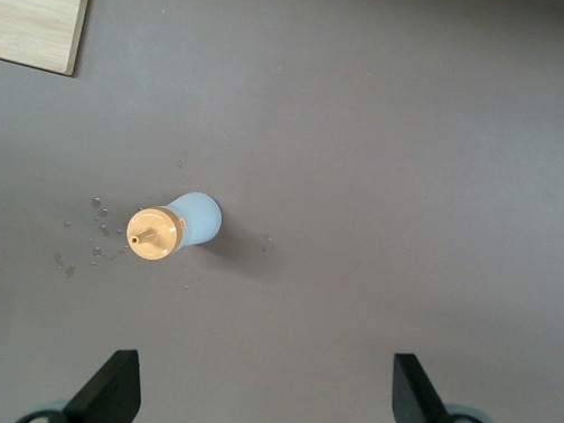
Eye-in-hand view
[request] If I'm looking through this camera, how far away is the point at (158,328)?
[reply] 629 millimetres.
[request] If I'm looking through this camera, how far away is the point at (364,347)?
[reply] 601 millimetres.
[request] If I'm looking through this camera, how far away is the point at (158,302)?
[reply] 625 millimetres.
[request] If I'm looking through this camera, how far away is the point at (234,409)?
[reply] 628 millimetres.
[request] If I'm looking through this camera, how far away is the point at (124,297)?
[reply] 630 millimetres.
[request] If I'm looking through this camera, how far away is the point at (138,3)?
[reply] 587 millimetres.
